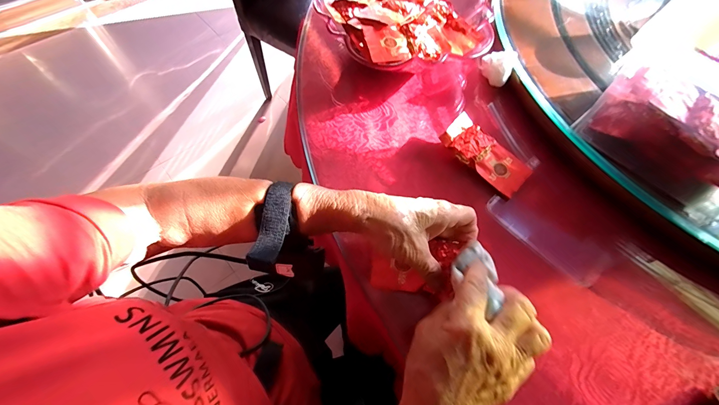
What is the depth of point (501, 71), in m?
0.418
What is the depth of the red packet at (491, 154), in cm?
38.7
